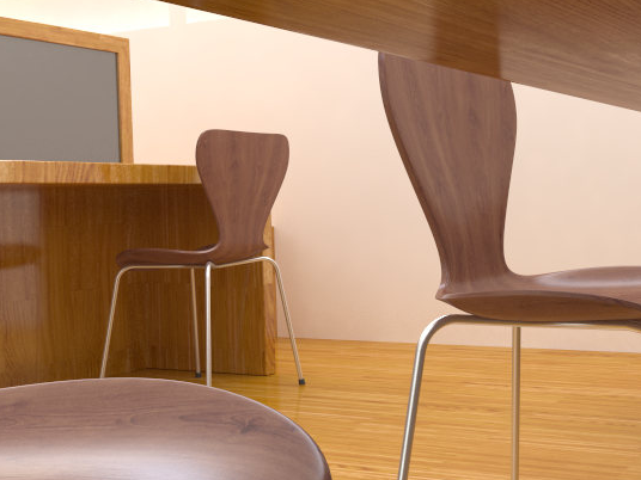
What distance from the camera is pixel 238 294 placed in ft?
10.3

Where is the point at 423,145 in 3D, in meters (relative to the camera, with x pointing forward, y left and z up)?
(1.26, -0.12, 0.11)

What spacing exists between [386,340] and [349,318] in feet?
0.55

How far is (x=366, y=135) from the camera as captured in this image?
12.3 ft

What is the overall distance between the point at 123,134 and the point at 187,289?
520mm

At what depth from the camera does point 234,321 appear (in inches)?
124

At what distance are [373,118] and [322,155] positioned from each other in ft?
0.82

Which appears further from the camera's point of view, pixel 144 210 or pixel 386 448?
pixel 144 210

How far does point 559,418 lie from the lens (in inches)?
92.4

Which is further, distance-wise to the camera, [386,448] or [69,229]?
[69,229]

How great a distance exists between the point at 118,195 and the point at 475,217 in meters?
2.05

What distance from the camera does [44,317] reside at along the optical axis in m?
2.99

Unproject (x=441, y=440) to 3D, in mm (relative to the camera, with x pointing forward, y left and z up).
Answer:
(2187, -252, -416)

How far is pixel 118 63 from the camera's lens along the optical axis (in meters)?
3.30

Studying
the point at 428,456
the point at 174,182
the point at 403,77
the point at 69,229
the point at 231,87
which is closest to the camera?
the point at 403,77

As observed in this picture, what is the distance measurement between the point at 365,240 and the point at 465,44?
338cm

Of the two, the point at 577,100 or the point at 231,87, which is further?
the point at 231,87

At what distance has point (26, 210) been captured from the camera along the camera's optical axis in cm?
294

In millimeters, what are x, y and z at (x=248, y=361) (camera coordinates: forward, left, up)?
(3129, 210, -355)

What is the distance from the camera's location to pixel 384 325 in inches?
148

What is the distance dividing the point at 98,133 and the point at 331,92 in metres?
0.94

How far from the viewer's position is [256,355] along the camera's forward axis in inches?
123

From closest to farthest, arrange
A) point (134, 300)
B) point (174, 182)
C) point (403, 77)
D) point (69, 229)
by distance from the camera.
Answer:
1. point (403, 77)
2. point (174, 182)
3. point (69, 229)
4. point (134, 300)
